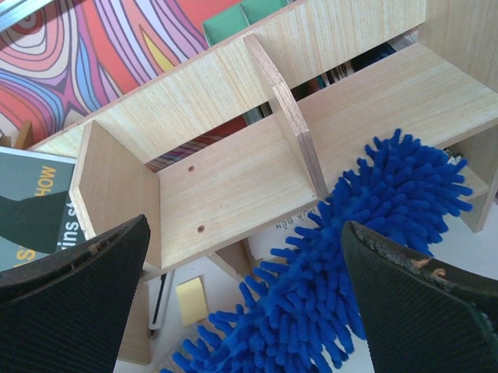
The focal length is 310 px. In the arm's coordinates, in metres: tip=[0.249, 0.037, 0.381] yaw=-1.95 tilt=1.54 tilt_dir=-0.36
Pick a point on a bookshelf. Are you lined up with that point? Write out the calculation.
Bookshelf: pixel (433, 89)
Where the gripper would land if it went straight down: (303, 297)
Error right in the picture ~ 0.154 m
Error up in the picture ~ 0.202 m
Picture right, in the arm's axes = (cos(yaw), sin(yaw)) = (cos(-1.95), sin(-1.95)) = (-0.370, -0.929)
Picture up, in the arm's axes = (-sin(yaw), cos(yaw)) = (0.929, -0.370)
Move = error right * picture right + error up * picture up = 0.154 * (-0.370, -0.929) + 0.202 * (0.929, -0.370) = (0.131, -0.218) m
Goal = tip + move = (0.249, 0.037) + (0.131, -0.218) = (0.380, -0.181) m
Distance to move = sqrt(0.131**2 + (-0.218)**2) = 0.254 m
Lined up (within 0.02 m)? 0.254 >= 0.02, so no
